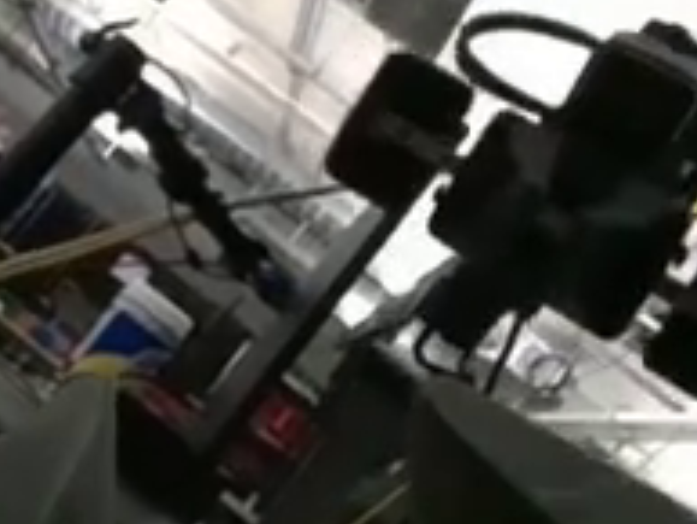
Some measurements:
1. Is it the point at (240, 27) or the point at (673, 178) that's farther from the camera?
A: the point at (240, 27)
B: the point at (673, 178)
A
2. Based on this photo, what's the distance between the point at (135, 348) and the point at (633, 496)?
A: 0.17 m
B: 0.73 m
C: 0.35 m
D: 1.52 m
D
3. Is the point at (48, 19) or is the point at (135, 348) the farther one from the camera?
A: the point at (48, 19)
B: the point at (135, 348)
A
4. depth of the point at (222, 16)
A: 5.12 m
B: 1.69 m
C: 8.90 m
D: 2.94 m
A
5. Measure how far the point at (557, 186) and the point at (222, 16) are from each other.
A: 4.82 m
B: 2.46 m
A
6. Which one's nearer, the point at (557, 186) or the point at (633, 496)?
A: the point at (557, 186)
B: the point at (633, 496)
B
